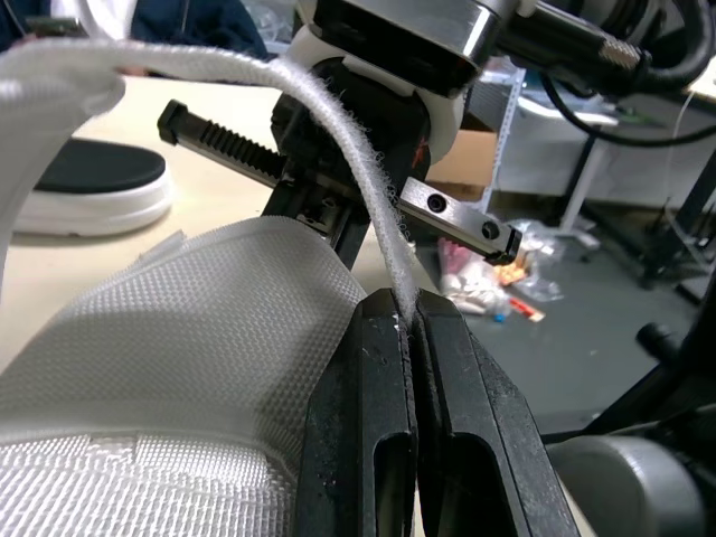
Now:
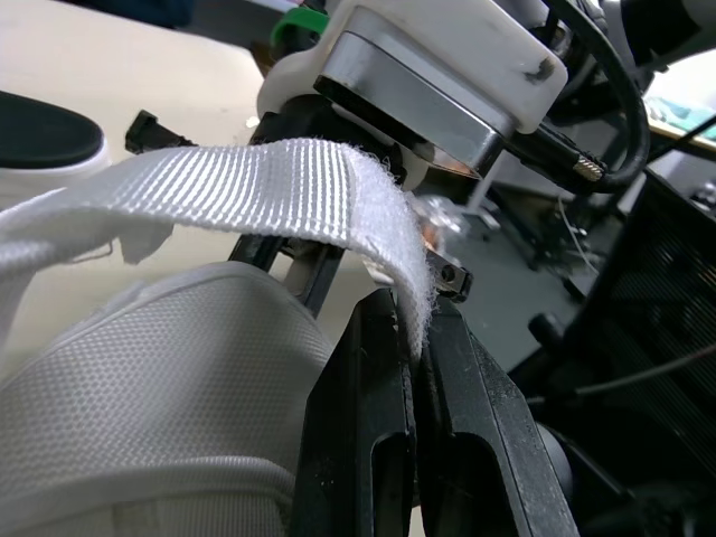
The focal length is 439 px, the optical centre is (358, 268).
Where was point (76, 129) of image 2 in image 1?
[142, 161]
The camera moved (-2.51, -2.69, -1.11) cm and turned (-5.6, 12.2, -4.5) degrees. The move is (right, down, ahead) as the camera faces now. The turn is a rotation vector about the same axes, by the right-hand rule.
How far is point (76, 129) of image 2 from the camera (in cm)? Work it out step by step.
Match in image 1: (142, 161)
Lens distortion: small
With the camera's turn undone = (142, 161) rotated by (5.6, -12.2, 4.5) degrees = (13, 71)
Disparity in x = 13 − 76 = -63 px
Pixels from centre = 13 − 358 = -345 px
Depth = (focal length × move right − pixels from centre × move ahead) ÷ disparity = (439 × (-2.51) − (-345) × (-1.11)) ÷ (-63) = (-1101.89 − 382.95) ÷ (-63) = -1484.84 ÷ (-63) = 23.6 cm
